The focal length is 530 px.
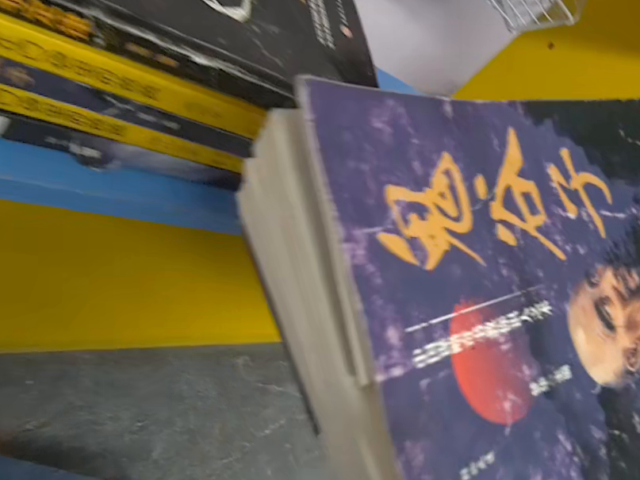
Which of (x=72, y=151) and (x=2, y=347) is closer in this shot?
(x=72, y=151)

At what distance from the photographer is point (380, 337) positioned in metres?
0.114

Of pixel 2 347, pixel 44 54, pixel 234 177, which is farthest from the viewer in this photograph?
pixel 2 347

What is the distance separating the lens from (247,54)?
21.6 centimetres

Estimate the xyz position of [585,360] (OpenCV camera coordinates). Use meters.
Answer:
(0.084, 0.035, 0.157)

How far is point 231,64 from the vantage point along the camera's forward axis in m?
0.213

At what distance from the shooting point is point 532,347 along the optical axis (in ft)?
0.472

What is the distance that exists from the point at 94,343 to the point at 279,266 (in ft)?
0.850

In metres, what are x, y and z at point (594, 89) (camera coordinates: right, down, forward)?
(0.256, -0.131, 0.463)

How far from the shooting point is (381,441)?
0.111 meters

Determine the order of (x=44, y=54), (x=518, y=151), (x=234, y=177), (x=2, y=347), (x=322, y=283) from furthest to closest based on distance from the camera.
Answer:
(x=2, y=347)
(x=234, y=177)
(x=44, y=54)
(x=518, y=151)
(x=322, y=283)

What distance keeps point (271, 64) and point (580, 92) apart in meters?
0.368

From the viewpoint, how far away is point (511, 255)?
0.149 meters

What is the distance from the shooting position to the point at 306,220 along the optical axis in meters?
0.124

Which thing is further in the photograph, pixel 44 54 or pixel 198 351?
pixel 198 351

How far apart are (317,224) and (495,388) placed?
0.197 feet

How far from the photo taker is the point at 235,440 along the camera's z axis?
38.5cm

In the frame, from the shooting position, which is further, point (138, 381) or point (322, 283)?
point (138, 381)

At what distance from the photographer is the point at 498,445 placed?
0.127 m

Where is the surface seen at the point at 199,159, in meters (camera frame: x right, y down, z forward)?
(-0.053, -0.035, 0.257)

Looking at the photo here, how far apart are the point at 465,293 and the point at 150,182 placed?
0.170 m

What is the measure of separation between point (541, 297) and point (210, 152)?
0.163m

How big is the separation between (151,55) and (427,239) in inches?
4.96
